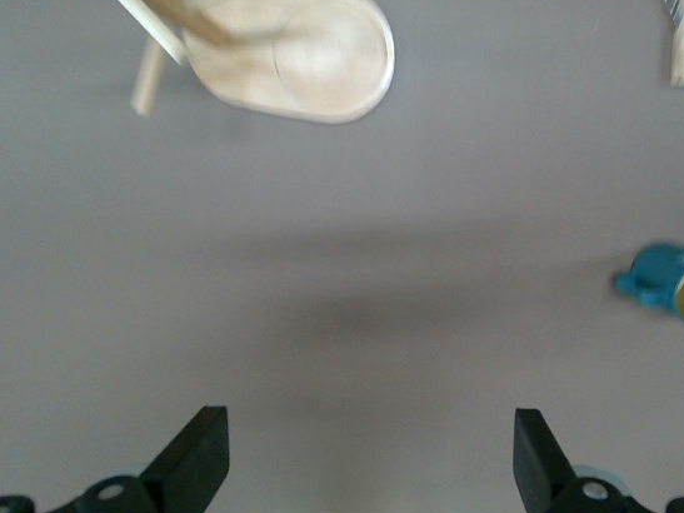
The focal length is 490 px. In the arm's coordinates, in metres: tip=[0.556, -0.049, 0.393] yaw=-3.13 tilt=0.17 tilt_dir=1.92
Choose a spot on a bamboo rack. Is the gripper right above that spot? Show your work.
Bamboo rack: pixel (295, 46)
Spot straight below the gripper: (374, 202)
Gap right in the picture ~ -0.076 m
Gap up in the picture ~ 0.169 m
Picture right, in the arm's axes = (cos(yaw), sin(yaw)) = (cos(-3.13), sin(-3.13)) = (-1.000, -0.012)
Picture up, in the arm's axes = (-sin(yaw), cos(yaw)) = (0.012, -1.000)
Move = gap right * picture right + gap up * picture up = -0.076 * (-1.000, -0.012) + 0.169 * (0.012, -1.000) = (0.078, -0.168) m
Goal = tip + move = (0.556, -0.049) + (0.078, -0.168) = (0.634, -0.217) m
Distance to move = sqrt(0.078**2 + (-0.168)**2) = 0.185 m
Lined up (within 0.02 m)? 0.185 >= 0.02, so no
